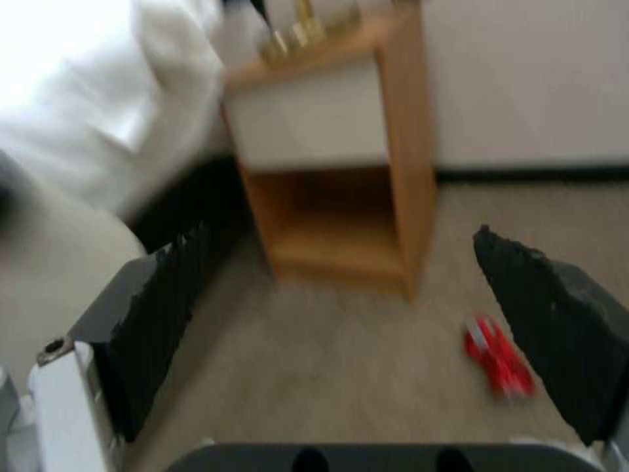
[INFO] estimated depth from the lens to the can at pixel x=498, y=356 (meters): 0.542
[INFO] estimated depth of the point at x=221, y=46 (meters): 0.834
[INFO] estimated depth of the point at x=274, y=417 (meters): 0.636
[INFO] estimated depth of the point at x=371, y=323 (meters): 0.718
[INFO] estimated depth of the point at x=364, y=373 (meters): 0.644
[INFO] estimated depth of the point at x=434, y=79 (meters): 0.852
